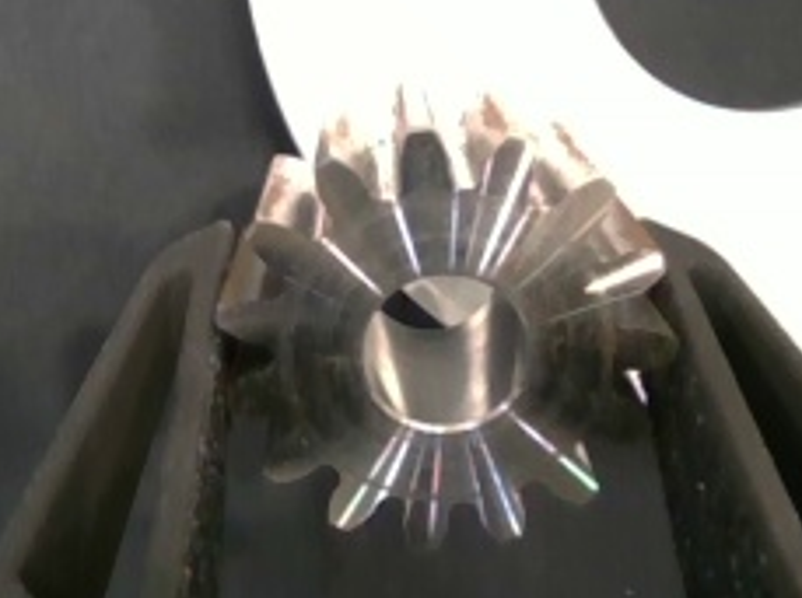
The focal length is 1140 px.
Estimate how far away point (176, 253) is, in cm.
11.5
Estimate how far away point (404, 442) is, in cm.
10.5
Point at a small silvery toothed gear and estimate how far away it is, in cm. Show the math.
Position in the image: (443, 271)
Edge pixels: (360, 524), (527, 127)
Size in pixels = sqrt((527 - 360)^2 + (524 - 127)^2) = 431 px
True size ≈ 4.0 cm
Distance from the camera = focal length * true size / size in pixels = 1140 * 4.0 / 431 = 10.6 cm
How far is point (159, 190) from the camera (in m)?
0.168
